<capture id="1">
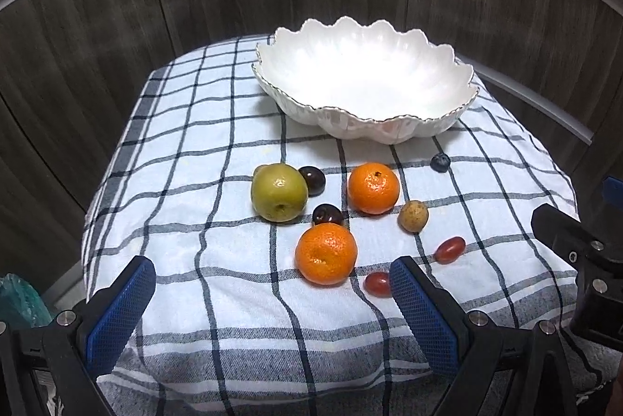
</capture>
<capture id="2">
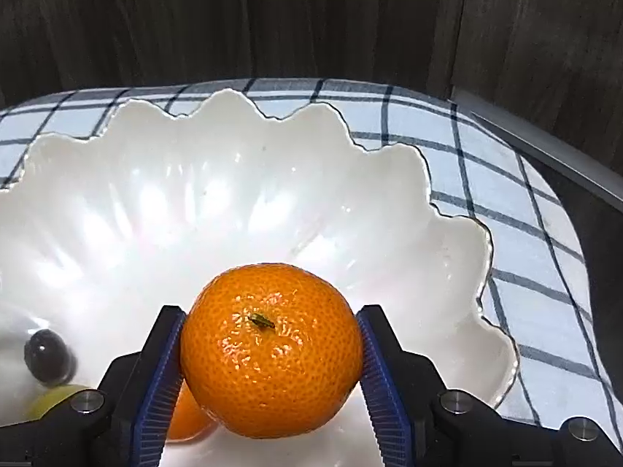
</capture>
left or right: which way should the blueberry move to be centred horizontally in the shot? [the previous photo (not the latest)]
Left
